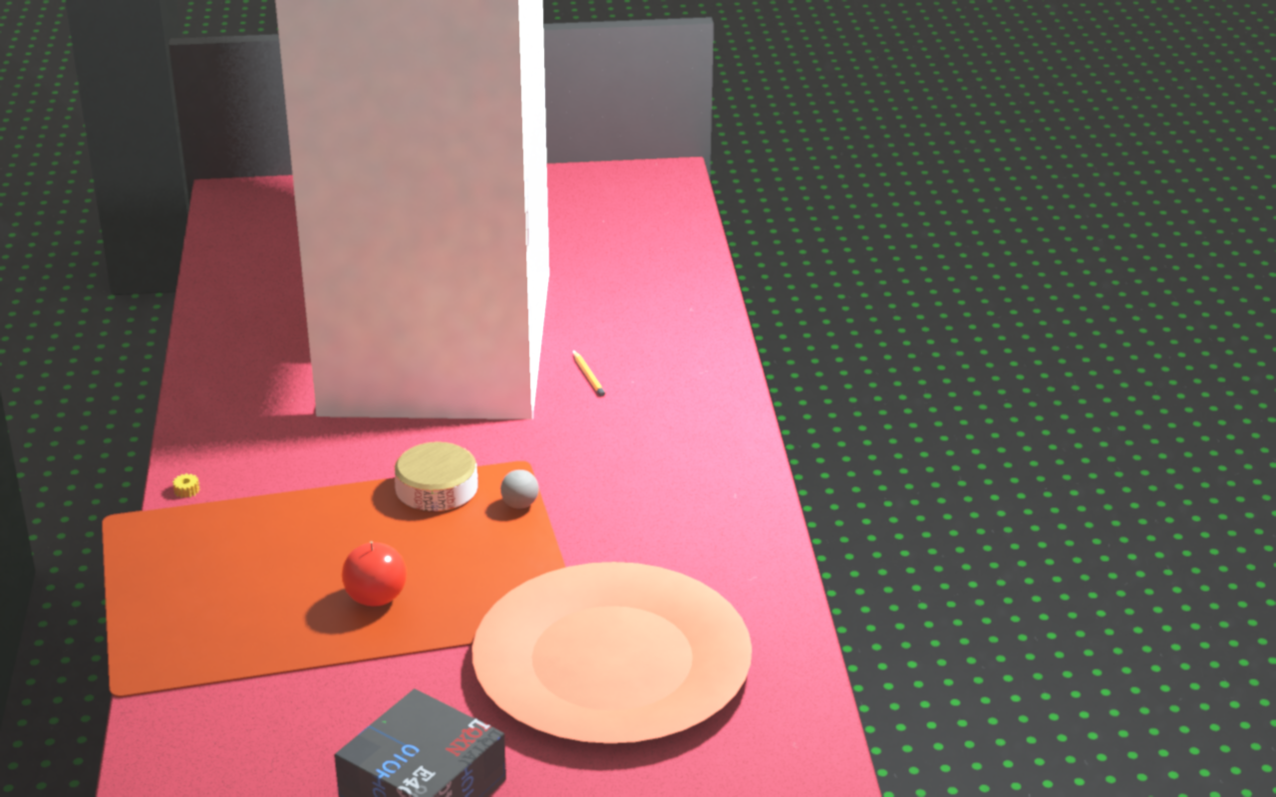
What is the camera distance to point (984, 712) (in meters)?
2.900

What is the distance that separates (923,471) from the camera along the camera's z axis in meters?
3.377

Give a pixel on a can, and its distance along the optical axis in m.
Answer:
[436, 476], 2.180 m

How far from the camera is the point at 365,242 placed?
222.0cm

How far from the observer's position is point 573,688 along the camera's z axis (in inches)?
76.86

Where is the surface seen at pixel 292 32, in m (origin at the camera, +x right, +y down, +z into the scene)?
(-0.340, -0.361, 2.092)

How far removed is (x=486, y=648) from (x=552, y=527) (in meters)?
0.218

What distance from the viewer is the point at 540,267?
2.591 metres

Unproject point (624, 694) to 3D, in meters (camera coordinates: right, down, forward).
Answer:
(-0.012, 0.272, 1.945)

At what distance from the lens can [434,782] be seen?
1.779 m

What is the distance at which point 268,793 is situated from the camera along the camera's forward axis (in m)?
1.847

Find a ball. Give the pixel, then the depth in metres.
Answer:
(519, 489), 2.168 metres

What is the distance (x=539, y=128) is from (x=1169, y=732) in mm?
1195

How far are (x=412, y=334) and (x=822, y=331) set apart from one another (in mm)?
1563

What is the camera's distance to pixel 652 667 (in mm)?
1977

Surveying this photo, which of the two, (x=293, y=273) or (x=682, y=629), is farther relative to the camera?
(x=293, y=273)

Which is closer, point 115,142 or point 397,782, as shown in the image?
point 397,782

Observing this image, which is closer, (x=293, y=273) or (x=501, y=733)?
(x=501, y=733)

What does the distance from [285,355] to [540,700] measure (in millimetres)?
690
